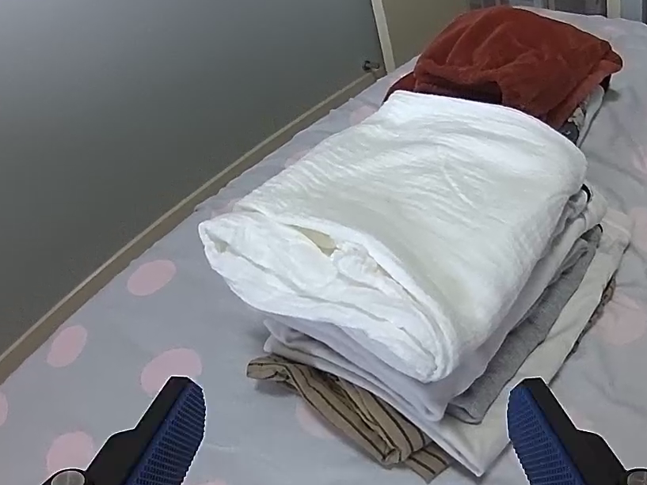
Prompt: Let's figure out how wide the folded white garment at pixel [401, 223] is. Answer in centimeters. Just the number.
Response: 22.9

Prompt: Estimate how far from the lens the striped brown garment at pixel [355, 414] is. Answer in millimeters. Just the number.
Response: 370

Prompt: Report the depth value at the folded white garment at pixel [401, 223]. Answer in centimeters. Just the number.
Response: 34.0

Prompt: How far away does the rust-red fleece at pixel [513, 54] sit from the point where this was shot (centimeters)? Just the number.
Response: 57.4

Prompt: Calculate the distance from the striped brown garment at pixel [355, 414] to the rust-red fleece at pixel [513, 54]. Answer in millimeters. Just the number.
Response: 482

